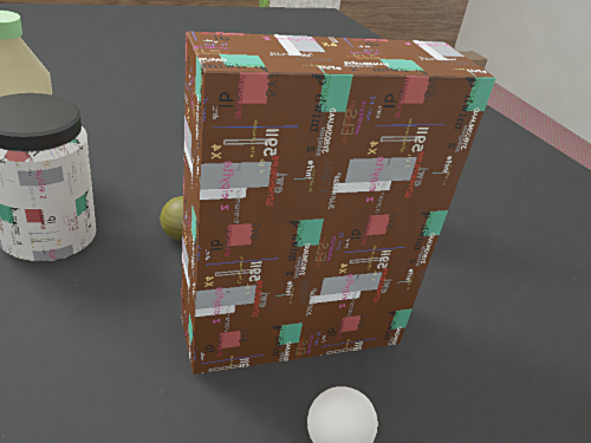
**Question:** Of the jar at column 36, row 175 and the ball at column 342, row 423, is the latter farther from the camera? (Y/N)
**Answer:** N

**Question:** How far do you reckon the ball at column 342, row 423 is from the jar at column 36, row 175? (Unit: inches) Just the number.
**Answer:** 10.8

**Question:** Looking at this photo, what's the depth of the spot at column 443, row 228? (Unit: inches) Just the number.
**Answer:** 22.6

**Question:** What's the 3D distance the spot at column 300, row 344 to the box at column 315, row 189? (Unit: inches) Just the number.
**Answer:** 5.2

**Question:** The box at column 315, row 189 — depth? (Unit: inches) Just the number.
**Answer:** 12.4

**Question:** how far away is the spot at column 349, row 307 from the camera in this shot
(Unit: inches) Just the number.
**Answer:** 15.2

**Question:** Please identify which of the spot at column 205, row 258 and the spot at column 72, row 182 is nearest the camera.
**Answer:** spot at column 205, row 258

